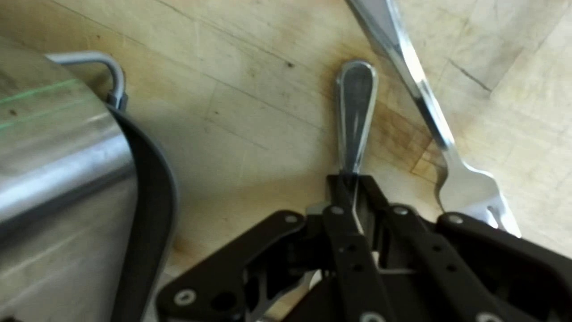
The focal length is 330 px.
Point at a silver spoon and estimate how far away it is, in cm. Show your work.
Pixel: (356, 102)
Endpoints: (357, 60), (357, 172)
Span in the image = 172 - 60 = 112 px
True span ~ 5.4 cm
Distance = focal length * true span / span in the image = 330 * 5.4 / 112 = 15.9 cm
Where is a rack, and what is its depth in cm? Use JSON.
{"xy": [67, 156], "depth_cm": 10.2}
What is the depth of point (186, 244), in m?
0.21
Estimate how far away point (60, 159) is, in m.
0.10
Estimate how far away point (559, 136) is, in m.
0.15
